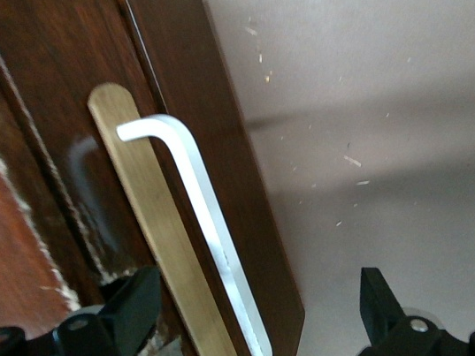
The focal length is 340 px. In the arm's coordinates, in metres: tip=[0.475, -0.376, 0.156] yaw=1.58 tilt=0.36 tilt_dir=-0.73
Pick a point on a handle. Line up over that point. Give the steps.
Handle: at (163, 126)
Going straight down, the gripper lands at: (310, 160)
Error right in the picture: about -0.046 m
Error up in the picture: about 0.072 m
Picture right, in the arm's axes = (cos(yaw), sin(yaw)) = (cos(1.58), sin(1.58)) = (-0.009, 1.000)
Picture up, in the arm's axes = (-sin(yaw), cos(yaw)) = (-1.000, -0.009)
Move = error right * picture right + error up * picture up = -0.046 * (-0.009, 1.000) + 0.072 * (-1.000, -0.009) = (-0.072, -0.047) m
Goal = tip + move = (0.475, -0.376) + (-0.072, -0.047) = (0.403, -0.423) m
Length of the move = sqrt((-0.072)^2 + (-0.047)^2) = 0.086 m
Already lined up (within 0.02 m)? 0.086 >= 0.02, so no
